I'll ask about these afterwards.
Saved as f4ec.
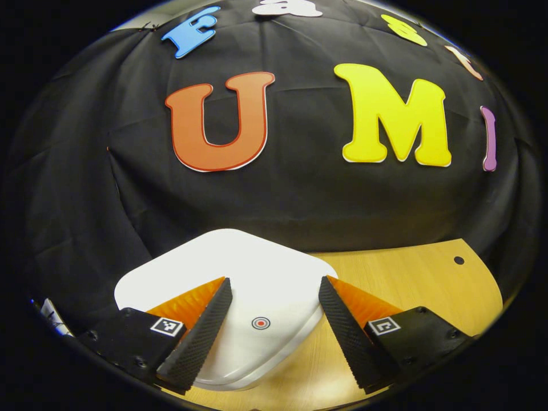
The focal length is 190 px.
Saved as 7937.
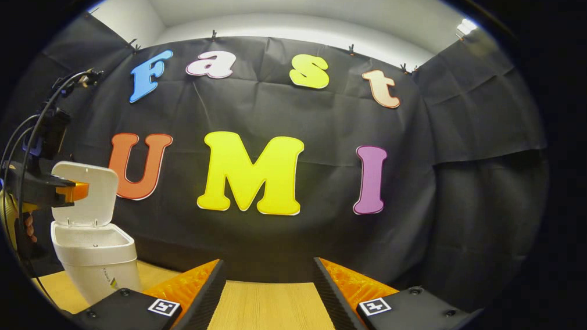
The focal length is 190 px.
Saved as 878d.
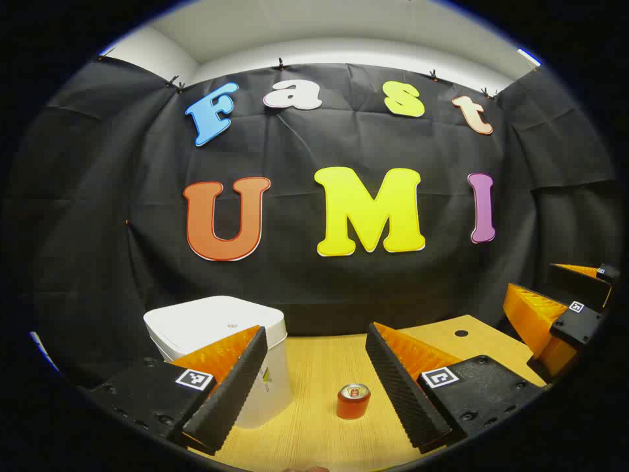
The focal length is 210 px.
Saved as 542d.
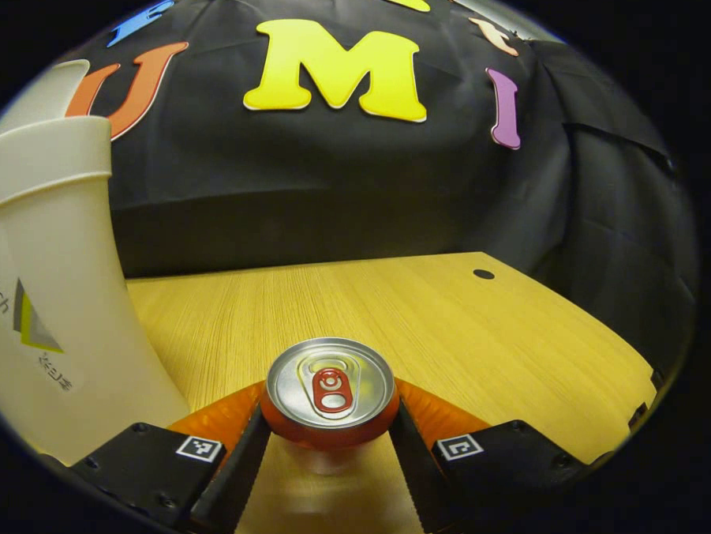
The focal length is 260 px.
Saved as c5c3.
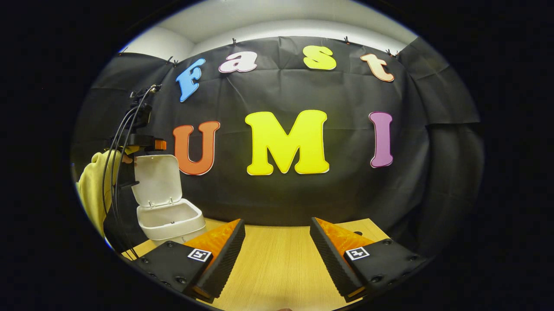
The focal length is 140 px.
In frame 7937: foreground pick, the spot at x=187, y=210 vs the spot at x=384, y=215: the spot at x=187, y=210
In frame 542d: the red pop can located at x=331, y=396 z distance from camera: 3.8 inches
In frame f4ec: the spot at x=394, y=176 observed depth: 14.6 inches
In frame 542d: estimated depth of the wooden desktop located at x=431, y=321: 14.1 inches
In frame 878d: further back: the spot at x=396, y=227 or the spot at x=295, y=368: the spot at x=396, y=227
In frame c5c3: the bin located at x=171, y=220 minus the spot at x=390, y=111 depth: -7.3 inches
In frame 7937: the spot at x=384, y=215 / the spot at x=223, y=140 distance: 29.9 inches
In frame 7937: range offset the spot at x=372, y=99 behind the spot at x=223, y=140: 6.8 inches
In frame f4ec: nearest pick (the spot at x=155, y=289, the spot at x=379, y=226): the spot at x=155, y=289
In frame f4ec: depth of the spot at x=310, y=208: 17.3 inches
